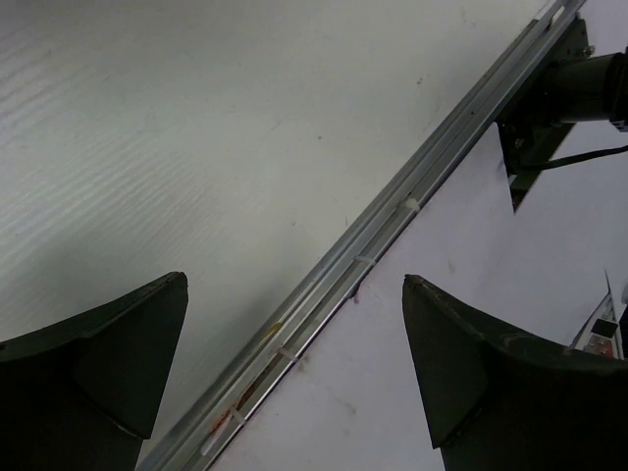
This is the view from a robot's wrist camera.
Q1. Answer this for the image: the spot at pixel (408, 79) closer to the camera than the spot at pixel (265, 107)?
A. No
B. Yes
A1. A

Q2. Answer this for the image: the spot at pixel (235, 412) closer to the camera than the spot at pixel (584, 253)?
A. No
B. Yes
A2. B

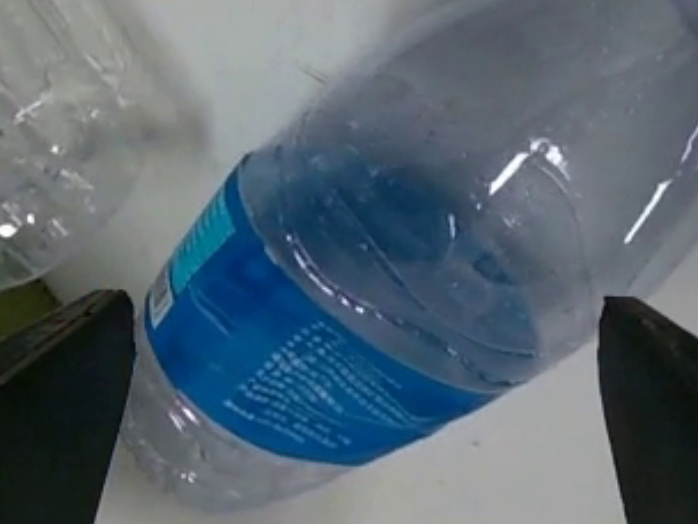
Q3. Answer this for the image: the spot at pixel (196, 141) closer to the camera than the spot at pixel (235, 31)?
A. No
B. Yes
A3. A

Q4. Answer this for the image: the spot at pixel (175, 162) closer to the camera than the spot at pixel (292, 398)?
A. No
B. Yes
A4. A

